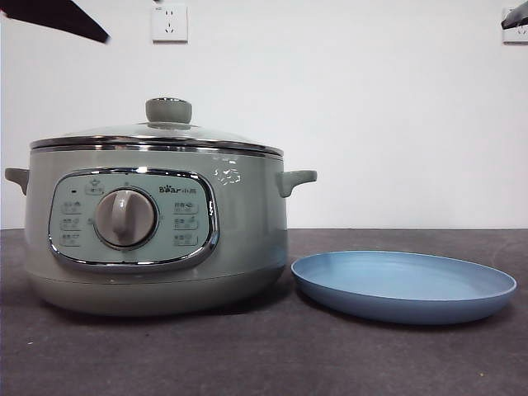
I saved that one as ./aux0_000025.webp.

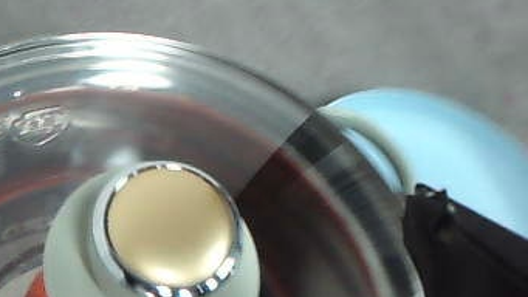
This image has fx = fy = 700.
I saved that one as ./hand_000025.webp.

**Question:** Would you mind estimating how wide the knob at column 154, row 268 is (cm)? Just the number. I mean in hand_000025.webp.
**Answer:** 4.0

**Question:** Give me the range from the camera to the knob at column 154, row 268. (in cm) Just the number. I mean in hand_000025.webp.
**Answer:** 20.2

